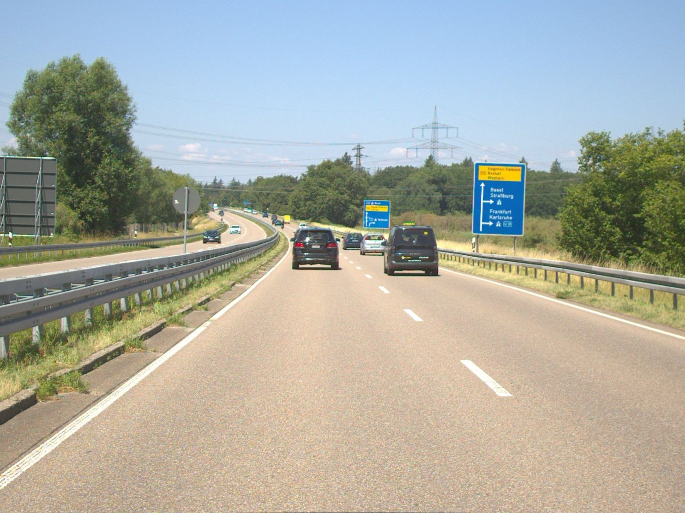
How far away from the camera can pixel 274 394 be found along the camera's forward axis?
1401 centimetres

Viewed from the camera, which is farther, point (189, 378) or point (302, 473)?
point (189, 378)

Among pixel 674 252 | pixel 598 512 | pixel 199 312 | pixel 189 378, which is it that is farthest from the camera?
pixel 674 252

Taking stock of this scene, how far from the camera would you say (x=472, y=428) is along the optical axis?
11.7 meters

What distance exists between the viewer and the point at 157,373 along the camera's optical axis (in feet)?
52.7

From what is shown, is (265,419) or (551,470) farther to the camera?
(265,419)

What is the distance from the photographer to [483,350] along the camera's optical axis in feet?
64.1

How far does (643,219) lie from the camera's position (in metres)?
54.7

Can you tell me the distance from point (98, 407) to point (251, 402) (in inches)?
55.9

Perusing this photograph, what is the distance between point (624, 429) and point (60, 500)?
5085mm

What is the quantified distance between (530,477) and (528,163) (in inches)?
2479

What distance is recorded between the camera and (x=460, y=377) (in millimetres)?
15763

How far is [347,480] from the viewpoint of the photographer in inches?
363

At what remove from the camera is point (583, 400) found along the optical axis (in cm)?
1375

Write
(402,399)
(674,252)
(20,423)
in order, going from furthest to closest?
(674,252)
(402,399)
(20,423)

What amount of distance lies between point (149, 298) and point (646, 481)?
1975 cm

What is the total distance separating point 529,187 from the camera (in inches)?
2814

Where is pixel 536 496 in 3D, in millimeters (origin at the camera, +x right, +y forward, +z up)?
(1136, 8604, -1401)

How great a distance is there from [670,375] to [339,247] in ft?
139

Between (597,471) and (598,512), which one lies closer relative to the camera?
(598,512)

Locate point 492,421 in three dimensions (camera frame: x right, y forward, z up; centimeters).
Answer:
(124, 1208, -135)

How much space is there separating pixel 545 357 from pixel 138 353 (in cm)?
517

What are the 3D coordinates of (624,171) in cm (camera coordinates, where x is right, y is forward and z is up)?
(1057, 5490, 317)
